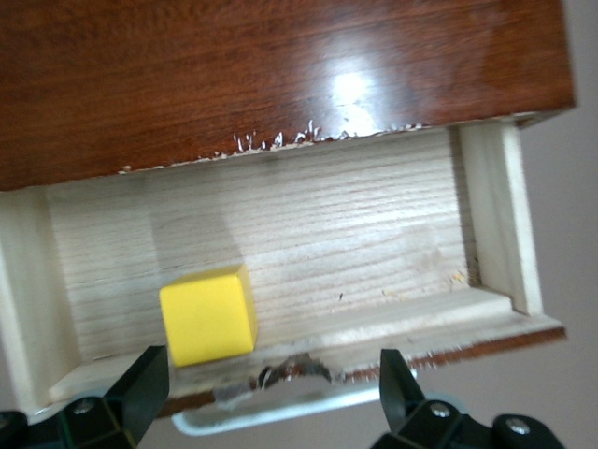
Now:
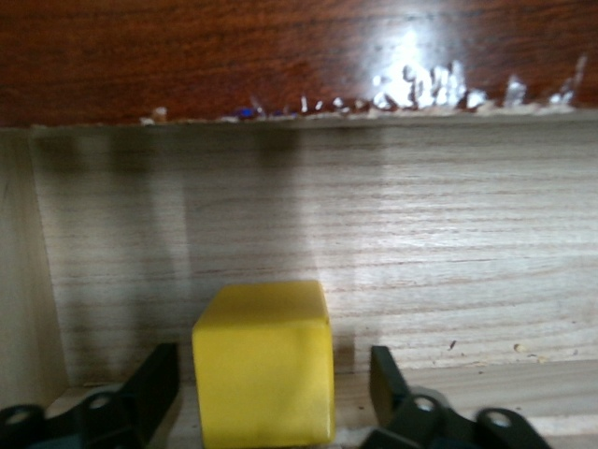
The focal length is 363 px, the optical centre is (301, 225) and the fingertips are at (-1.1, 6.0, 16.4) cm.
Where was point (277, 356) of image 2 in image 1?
[211, 300]
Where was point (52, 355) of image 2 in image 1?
[68, 340]
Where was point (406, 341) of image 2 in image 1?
[309, 298]
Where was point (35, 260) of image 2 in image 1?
[55, 274]
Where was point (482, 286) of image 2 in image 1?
[353, 254]
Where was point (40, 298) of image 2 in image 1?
[59, 300]
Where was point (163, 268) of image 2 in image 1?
[141, 269]
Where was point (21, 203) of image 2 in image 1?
[45, 236]
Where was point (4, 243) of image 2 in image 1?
[37, 261]
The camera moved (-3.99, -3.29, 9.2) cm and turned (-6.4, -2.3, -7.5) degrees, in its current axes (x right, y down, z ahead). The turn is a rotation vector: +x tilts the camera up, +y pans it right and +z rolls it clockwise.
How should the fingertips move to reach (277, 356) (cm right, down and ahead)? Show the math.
In image 1: (211, 300)
Lens distortion: small
With the camera's turn undone = (211, 300) rotated by (6.4, 2.3, 7.5) degrees = (221, 247)
Parallax in y = 247 - 356 = -109 px
Pixels from centre = 247 - 225 = 22 px
Depth = (focal length * move down - pixels from centre * move ahead) / parallax = (363 * (-3.29) - 22 * 9.2) / (-109) = (-1194.27 - 202.4) / (-109) = -1396.67 / (-109) = 12.8 cm
Right of the camera = (x - centre x) * depth / focal length = (277 - 301) * 12.8 / 363 = -0.8 cm
Down from the camera = (y - centre y) * depth / focal length = (356 - 225) * 12.8 / 363 = 4.6 cm
From the fingertips = (right, down, depth) - fingertips = (-0.8, 4.6, 12.8) - (-1.1, 6.0, 16.4) = (0.3, -1.4, -3.6) cm
Would the fingertips close on that exact spot? maybe
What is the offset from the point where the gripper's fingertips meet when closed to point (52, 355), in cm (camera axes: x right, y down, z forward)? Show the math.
In image 1: (68, 340)
Lens distortion: small
With the camera's turn undone = (68, 340) rotated by (6.4, 2.3, 7.5) degrees = (83, 266)
Parallax in y = 266 - 355 = -89 px
Pixels from centre = 266 - 225 = 41 px
Depth = (focal length * move down - pixels from centre * move ahead) / parallax = (363 * (-3.29) - 41 * 9.2) / (-89) = (-1194.27 - 377.2) / (-89) = -1571.47 / (-89) = 17.7 cm
Right of the camera: about -12.3 cm
Down from the camera: about 6.4 cm
From the fingertips = (right, down, depth) - fingertips = (-12.3, 6.4, 17.7) - (-1.1, 6.0, 16.4) = (-11.2, 0.4, 1.3) cm
Would the fingertips close on that exact spot? no
